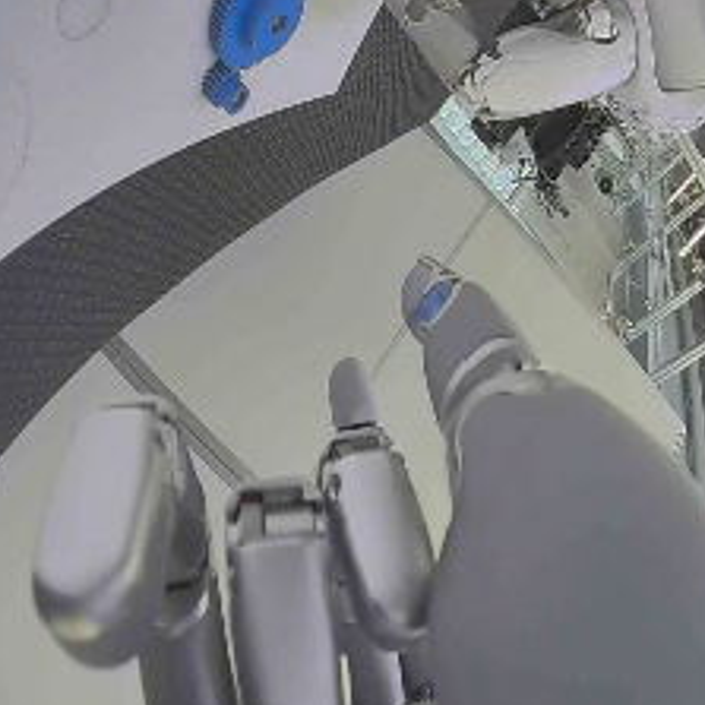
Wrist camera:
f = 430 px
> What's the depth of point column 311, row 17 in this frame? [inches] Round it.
10 in or so.
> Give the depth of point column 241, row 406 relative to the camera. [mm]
823 mm, roughly.
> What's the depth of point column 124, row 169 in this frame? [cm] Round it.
Around 22 cm.
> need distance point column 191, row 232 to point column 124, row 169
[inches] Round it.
It's about 4 in.
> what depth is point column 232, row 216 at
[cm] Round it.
38 cm from the camera.
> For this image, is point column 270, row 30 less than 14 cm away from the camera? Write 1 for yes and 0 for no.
0
